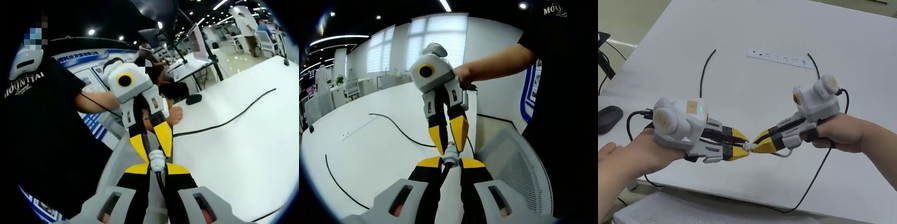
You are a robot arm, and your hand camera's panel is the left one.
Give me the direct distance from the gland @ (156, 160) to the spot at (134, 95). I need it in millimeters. 125mm
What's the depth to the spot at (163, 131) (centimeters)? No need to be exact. 14cm
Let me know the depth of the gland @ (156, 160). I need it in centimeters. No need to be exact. 11cm
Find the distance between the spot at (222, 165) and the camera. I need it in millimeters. 196mm
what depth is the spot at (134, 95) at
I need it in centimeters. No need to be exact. 18cm
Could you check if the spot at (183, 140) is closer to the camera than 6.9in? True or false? False
